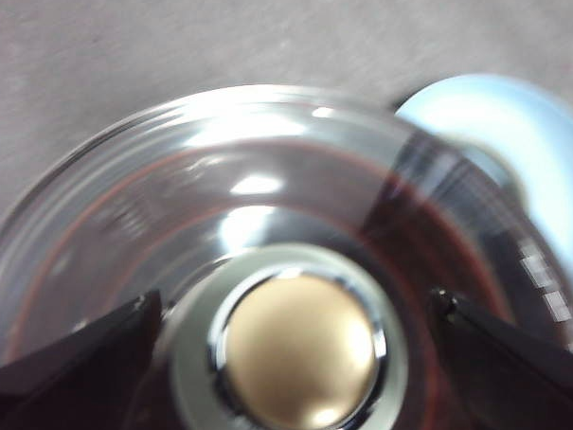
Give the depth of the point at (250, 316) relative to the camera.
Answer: I'd estimate 10.7 centimeters.
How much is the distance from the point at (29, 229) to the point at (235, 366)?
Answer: 11.9 centimeters
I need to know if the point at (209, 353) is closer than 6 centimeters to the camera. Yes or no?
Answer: no
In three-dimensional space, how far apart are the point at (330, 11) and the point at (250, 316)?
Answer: ~36.3 centimeters
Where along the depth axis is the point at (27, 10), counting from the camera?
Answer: Looks like 36.3 centimeters.
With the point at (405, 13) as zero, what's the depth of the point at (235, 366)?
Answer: Around -30.3 centimeters, I think.
